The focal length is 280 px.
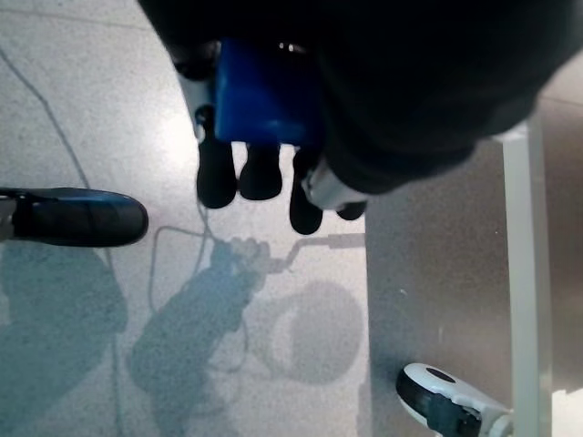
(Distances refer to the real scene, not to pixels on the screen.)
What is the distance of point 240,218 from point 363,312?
0.821 feet

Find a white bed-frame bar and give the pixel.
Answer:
[519,274]

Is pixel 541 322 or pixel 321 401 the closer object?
pixel 541 322

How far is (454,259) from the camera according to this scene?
52.9cm

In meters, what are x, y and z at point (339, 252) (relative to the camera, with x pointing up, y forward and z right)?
(-0.030, 0.456, 0.067)

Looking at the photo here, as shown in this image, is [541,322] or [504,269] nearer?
[541,322]

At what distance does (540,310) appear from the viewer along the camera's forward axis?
327 mm

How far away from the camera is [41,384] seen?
33.1cm

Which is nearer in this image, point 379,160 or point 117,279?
point 379,160

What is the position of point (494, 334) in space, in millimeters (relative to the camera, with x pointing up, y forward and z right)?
(-196, 551, 380)

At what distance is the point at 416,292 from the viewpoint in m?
0.499

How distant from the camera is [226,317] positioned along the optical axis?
0.398m

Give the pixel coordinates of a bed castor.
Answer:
[447, 401]

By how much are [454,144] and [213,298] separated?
14.94 inches

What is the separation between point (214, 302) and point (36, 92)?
33.7 centimetres

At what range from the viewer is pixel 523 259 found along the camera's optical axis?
1.104 feet

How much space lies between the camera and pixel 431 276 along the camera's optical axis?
51.0cm

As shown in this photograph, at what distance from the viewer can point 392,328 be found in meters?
0.479

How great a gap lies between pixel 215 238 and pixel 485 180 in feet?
1.721
